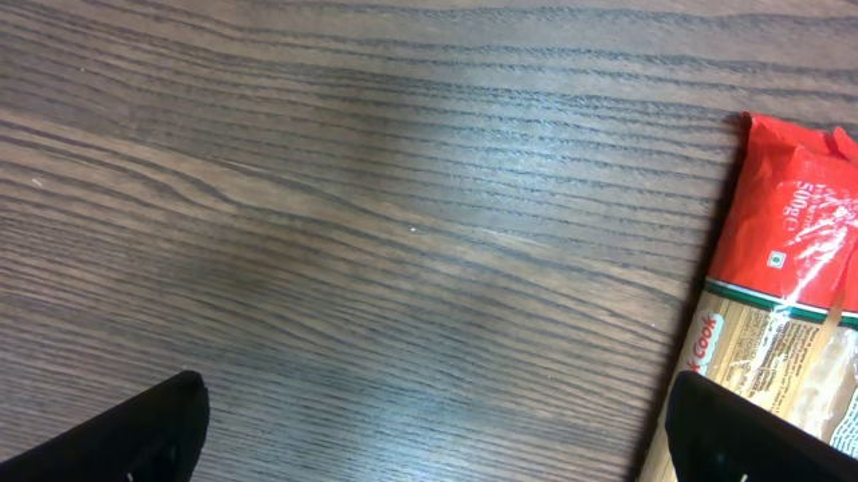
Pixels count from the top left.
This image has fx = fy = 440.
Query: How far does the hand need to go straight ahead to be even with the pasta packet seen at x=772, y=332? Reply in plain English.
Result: Along where the gripper points, the separation between its tips and the pasta packet seen at x=772, y=332 is 6 cm.
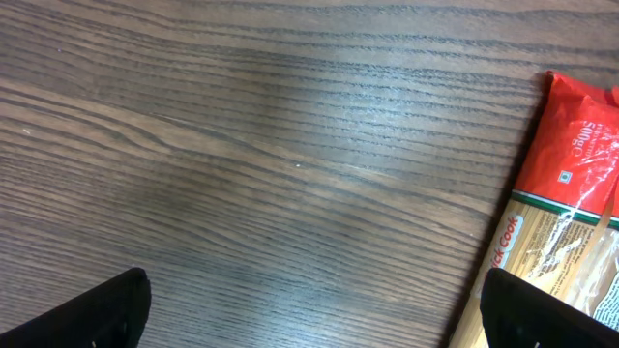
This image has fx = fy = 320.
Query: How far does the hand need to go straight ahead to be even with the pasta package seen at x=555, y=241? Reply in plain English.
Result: Along where the gripper points, the separation between its tips and the pasta package seen at x=555, y=241 is 6 cm.
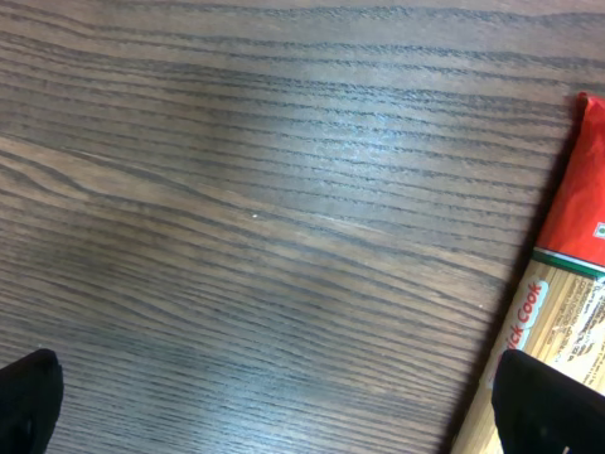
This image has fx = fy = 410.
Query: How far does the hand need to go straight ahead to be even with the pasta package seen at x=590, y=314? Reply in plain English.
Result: Along where the gripper points, the separation between its tips and the pasta package seen at x=590, y=314 is 6 cm.
